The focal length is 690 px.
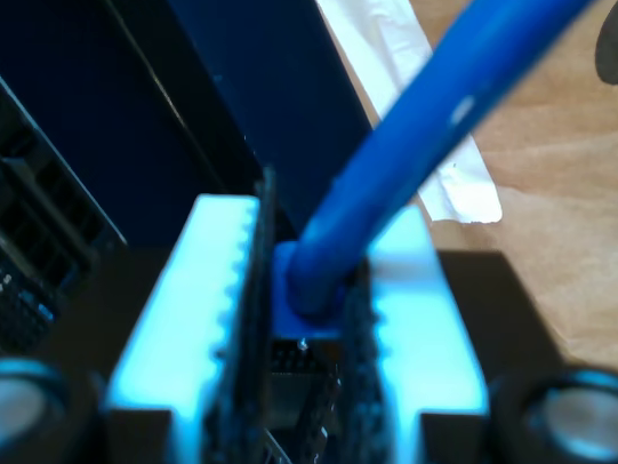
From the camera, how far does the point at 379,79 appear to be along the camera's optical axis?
0.358 m

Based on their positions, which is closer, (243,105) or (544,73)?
(544,73)

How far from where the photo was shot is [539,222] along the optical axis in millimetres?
392

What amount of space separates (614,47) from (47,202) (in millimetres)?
252

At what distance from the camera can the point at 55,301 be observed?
0.297 metres

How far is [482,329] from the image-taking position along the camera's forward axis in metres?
0.080

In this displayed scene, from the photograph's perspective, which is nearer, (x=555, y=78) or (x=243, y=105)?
(x=555, y=78)

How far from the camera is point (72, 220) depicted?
302mm

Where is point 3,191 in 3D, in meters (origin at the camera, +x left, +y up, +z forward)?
(0.119, 0.016, 0.276)

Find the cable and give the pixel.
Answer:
[455, 96]

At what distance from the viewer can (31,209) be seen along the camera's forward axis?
285 millimetres

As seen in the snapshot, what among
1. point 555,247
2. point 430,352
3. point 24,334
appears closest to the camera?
point 430,352

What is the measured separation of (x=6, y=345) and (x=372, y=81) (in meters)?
0.212

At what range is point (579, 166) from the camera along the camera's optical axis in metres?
0.357

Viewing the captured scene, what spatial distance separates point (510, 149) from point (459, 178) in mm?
36

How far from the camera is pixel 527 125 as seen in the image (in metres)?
0.350

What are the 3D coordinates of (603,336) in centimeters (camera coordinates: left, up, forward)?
(-18.1, -6.4, 42.7)

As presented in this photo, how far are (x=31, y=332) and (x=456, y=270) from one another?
243 mm
